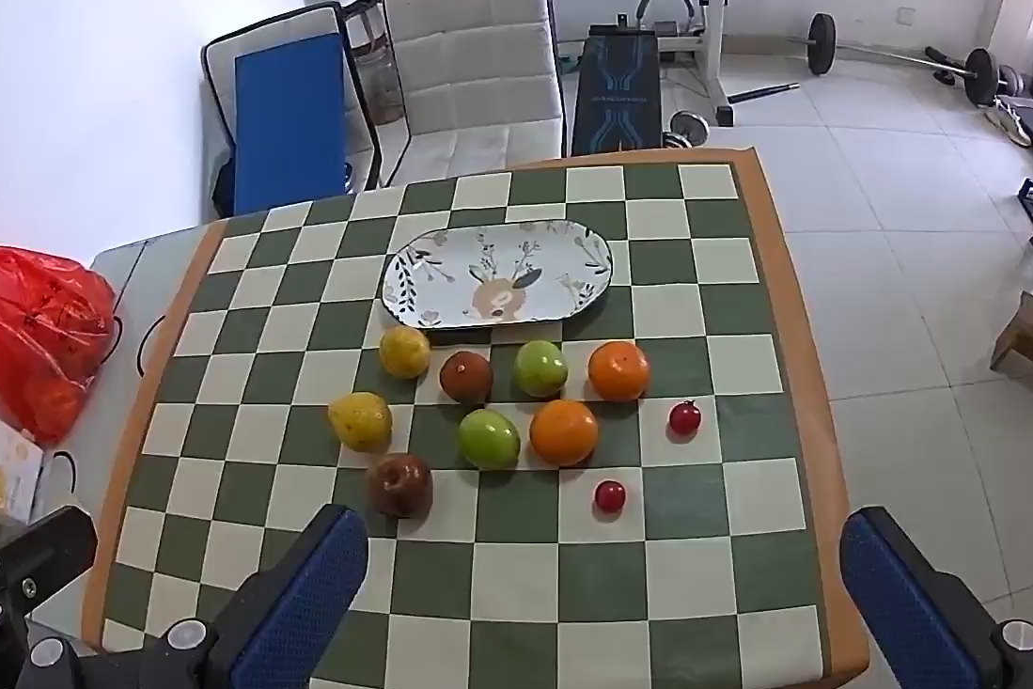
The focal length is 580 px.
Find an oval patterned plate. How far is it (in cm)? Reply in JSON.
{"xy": [427, 261], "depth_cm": 71.1}
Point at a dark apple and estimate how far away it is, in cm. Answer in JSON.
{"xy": [399, 486], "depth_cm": 49.8}
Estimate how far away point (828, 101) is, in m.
2.173
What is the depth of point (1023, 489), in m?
1.208
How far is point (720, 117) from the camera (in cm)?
205.3
